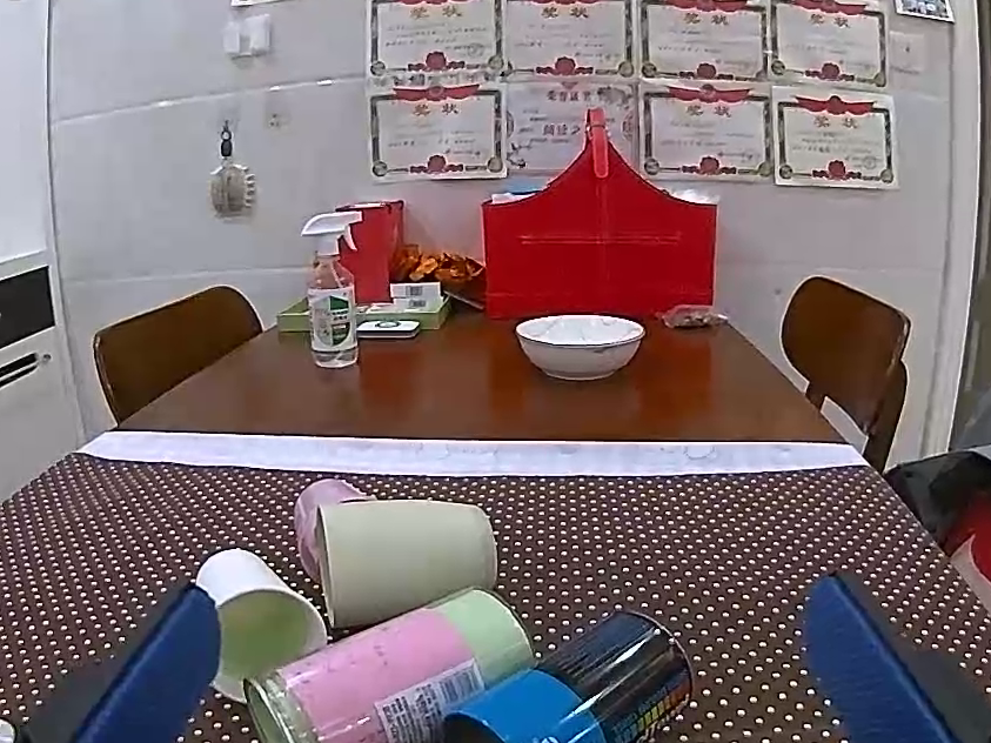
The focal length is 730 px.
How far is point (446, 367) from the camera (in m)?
1.007
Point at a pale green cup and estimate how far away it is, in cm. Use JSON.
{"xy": [410, 547], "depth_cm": 42.8}
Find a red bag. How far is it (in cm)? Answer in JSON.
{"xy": [598, 247], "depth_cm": 124.9}
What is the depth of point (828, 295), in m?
1.177
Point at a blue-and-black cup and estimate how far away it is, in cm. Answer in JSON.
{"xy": [569, 735], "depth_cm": 27.6}
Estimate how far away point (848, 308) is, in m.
1.092
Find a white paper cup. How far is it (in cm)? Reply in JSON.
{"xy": [263, 623], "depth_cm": 36.7}
